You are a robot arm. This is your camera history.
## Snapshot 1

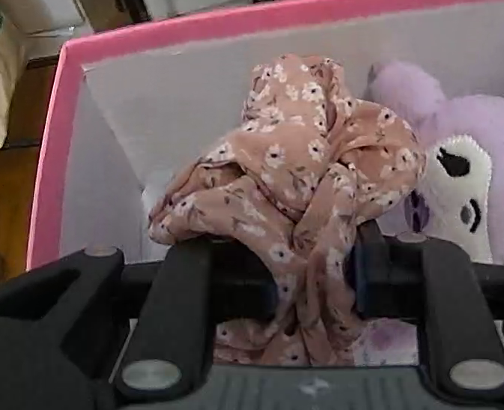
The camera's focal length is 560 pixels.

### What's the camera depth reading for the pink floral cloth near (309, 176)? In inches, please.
5.3

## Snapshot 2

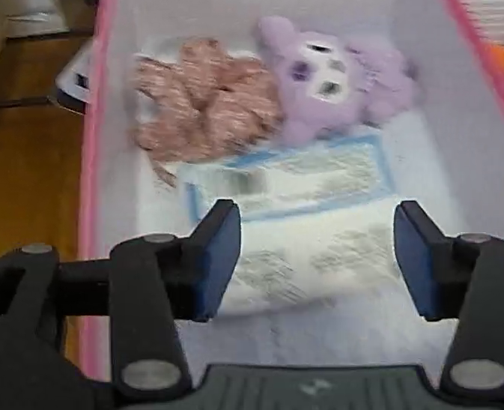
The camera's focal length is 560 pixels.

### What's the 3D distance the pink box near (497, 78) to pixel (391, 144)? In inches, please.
4.4

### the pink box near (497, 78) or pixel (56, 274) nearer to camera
pixel (56, 274)

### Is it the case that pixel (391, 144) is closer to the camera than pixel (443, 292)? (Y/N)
N

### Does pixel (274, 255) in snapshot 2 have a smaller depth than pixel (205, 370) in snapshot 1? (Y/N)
N

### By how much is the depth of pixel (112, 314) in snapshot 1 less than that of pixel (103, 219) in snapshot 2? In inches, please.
6.1

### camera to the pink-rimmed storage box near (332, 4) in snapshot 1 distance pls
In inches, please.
7.0

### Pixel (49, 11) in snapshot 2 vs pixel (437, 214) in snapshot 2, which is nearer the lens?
pixel (437, 214) in snapshot 2

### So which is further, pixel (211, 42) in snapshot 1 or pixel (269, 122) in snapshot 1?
pixel (211, 42) in snapshot 1

